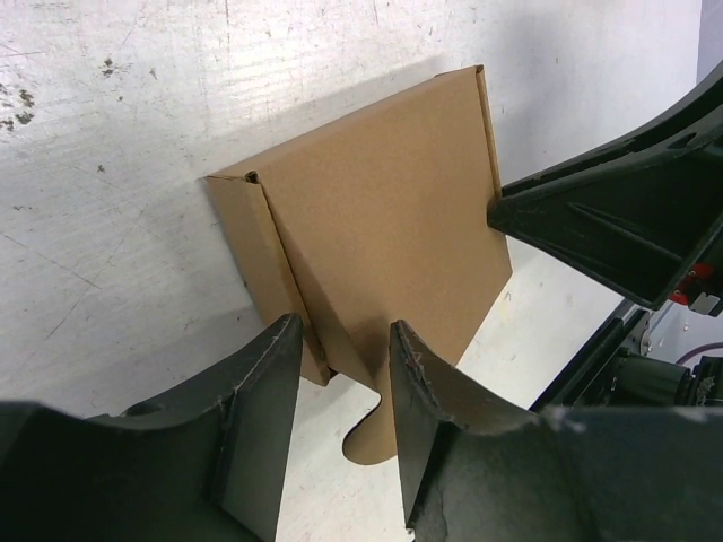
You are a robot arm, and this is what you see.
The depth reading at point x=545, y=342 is 34.0 centimeters.
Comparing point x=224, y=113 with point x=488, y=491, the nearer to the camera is point x=488, y=491.
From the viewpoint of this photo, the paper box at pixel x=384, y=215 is 15.8 centimeters away.
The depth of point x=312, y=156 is 13.7 centimeters.
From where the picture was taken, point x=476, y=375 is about 28.1 centimeters away.
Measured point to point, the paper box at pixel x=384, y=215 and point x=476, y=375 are 16.3 centimeters apart.
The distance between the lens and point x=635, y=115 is 39.2 centimeters.
